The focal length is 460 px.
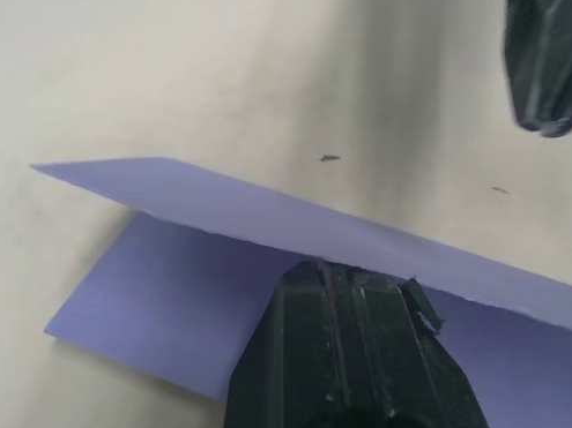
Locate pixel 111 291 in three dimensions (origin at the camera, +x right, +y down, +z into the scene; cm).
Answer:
(-4.1, 1.8, 10.7)

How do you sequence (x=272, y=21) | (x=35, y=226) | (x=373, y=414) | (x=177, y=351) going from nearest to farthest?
(x=373, y=414)
(x=177, y=351)
(x=35, y=226)
(x=272, y=21)

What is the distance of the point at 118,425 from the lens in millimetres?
96

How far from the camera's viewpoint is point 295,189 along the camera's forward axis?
0.470 ft

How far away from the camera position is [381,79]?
0.175 metres

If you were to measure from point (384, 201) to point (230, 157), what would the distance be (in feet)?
0.169

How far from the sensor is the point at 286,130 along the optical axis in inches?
6.21

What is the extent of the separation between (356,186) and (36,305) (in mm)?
96

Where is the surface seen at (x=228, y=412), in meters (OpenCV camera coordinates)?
(-0.008, 0.028, 0.063)

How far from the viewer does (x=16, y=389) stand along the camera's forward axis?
0.332ft

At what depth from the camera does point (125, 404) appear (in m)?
0.097

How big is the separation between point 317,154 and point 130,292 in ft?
0.250

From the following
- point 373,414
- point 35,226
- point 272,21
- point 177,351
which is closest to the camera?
point 373,414

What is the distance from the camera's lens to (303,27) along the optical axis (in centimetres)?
19.0

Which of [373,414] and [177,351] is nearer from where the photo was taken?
[373,414]

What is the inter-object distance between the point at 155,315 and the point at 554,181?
0.130 metres

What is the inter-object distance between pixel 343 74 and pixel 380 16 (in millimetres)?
41

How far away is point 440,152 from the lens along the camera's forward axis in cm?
15.4

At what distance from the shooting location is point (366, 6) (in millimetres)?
198

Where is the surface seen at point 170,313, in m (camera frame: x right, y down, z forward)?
(-0.026, 0.022, 0.100)

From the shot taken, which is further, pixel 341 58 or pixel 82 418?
pixel 341 58
